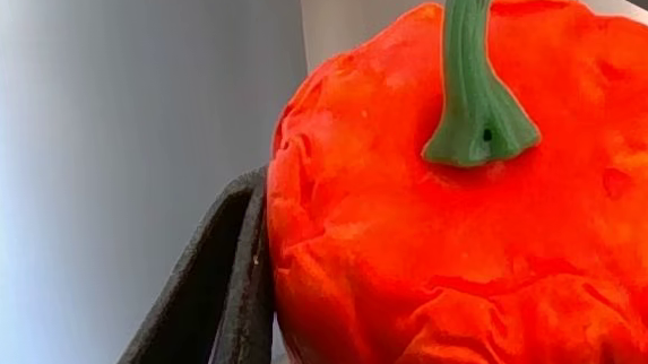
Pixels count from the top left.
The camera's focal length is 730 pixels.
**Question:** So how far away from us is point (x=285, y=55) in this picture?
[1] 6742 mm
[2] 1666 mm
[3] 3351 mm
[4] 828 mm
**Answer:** 4

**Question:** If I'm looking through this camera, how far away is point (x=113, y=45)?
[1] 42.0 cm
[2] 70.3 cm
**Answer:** 2

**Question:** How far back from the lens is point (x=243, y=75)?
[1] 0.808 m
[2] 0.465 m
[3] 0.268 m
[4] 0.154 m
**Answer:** 1

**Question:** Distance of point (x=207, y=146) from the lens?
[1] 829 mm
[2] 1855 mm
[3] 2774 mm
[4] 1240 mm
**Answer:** 1

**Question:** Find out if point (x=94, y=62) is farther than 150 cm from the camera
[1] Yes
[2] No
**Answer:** 2

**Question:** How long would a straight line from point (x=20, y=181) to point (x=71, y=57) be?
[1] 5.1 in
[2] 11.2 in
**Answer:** 1

